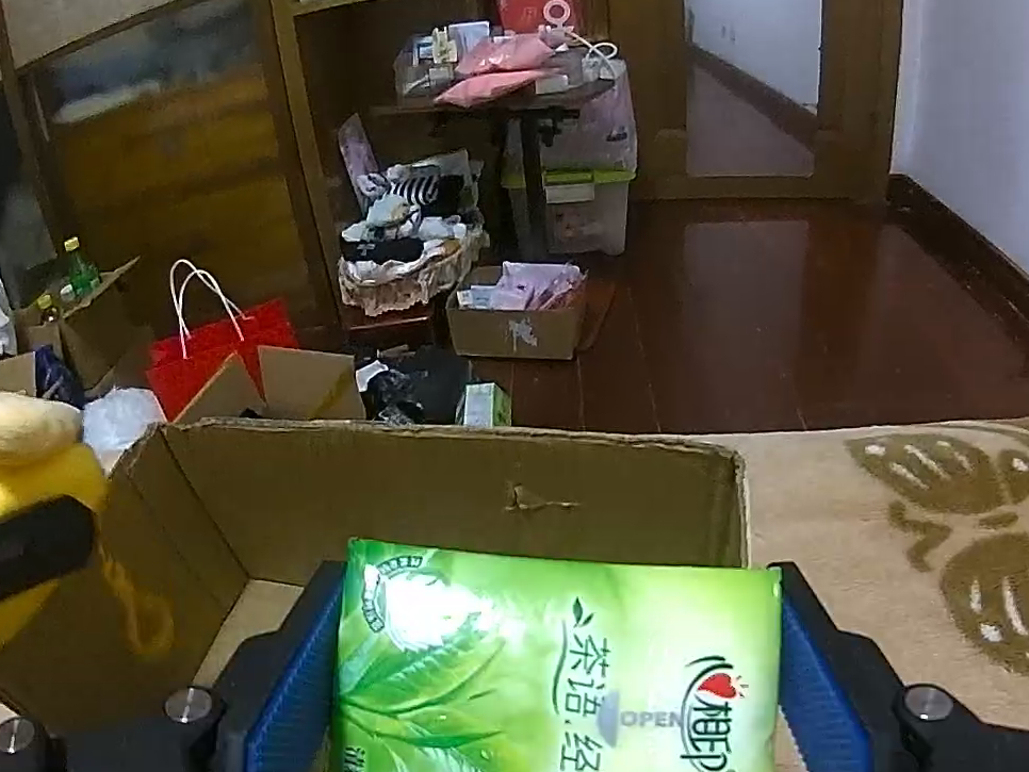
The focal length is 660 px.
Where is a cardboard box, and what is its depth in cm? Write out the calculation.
Pixel: (546, 334)
Opposite edges: (450, 325), (581, 330)
Size in the image = √((581 - 450)² + (330 - 325)²) = 131 px
Physical size ≈ 23.9 cm
Depth = focal length × physical size / size in the image = 660 × 23.9 / 131 = 120.4 cm
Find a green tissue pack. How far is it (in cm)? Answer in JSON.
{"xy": [522, 709], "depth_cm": 8.7}
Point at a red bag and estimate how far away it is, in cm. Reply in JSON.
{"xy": [179, 368], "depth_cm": 78.9}
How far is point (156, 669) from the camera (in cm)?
23.6
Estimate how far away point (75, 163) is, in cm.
115.3
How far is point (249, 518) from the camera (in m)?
0.273
